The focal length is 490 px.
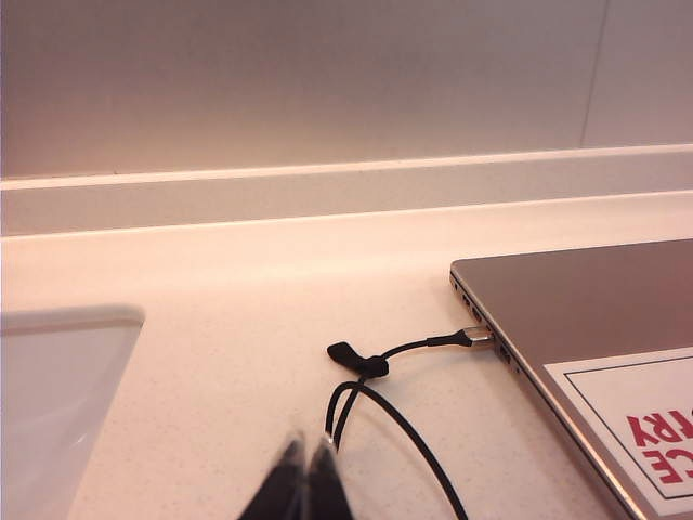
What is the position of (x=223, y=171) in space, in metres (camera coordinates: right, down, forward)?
(-0.134, -0.091, 0.499)

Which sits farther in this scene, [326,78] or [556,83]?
[556,83]

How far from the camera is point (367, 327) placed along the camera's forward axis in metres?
0.337

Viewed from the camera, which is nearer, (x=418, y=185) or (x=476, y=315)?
(x=476, y=315)

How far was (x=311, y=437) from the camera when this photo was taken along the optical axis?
0.823ft

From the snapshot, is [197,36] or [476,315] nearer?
[476,315]

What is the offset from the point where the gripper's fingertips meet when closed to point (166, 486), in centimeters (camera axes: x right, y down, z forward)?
(-7.7, 6.5, 13.1)

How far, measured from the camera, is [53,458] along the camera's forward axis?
9.59 inches

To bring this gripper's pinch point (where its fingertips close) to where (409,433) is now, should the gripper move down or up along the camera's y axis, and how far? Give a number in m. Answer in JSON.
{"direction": "down", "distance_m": 0.049}

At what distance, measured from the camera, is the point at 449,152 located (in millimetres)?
530

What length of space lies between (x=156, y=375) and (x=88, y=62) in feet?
1.012

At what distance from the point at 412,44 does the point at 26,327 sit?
1.326 feet

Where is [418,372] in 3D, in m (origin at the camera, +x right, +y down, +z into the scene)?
(0.038, 0.066, 0.294)

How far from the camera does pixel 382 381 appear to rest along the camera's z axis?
28.7 cm

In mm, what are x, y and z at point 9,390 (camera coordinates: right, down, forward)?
(-205, 76, 291)

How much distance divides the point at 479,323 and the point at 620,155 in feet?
1.099

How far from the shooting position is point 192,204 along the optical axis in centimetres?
49.7

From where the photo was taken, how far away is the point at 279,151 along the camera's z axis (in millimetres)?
502

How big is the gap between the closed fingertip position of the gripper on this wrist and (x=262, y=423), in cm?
17.6

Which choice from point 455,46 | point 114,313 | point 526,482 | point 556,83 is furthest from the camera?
point 556,83

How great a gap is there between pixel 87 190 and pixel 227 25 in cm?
20.6

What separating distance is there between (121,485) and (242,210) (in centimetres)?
32.2

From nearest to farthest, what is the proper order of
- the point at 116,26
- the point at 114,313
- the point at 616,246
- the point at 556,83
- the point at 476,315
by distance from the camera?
the point at 476,315 < the point at 114,313 < the point at 616,246 < the point at 116,26 < the point at 556,83

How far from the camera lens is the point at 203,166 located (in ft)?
1.633

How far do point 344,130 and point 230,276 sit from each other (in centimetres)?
19.8

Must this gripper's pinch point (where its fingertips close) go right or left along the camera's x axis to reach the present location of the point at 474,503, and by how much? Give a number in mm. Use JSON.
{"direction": "right", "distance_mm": 61}

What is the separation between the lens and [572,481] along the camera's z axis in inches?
8.80
